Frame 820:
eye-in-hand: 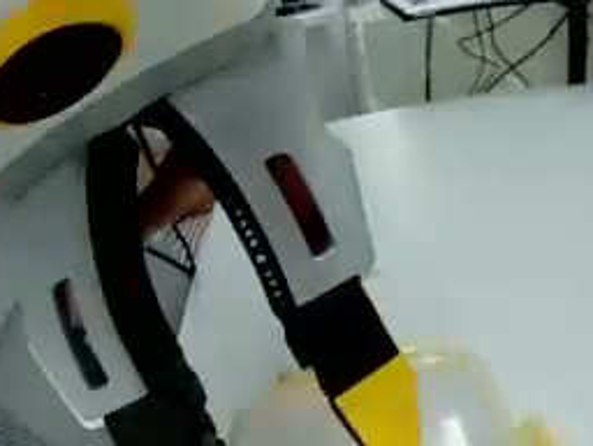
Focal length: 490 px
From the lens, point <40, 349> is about 112 mm away.
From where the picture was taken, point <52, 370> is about 112 mm away.
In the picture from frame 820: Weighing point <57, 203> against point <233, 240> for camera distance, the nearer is point <57, 203>.
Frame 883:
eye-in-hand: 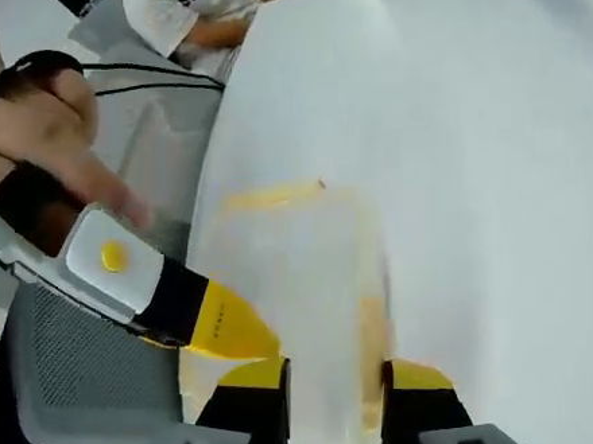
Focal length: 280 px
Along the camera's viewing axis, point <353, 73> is 270 mm out.
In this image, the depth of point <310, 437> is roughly 171 mm.
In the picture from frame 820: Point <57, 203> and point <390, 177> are 399 mm apart.
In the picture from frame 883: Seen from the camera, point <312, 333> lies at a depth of 199 mm.
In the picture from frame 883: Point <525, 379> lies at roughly 123 mm from the camera.
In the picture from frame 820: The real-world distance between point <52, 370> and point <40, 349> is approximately 6 mm.
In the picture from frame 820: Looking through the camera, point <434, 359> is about 272 mm away.
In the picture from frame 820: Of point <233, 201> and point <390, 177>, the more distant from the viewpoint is point <390, 177>.
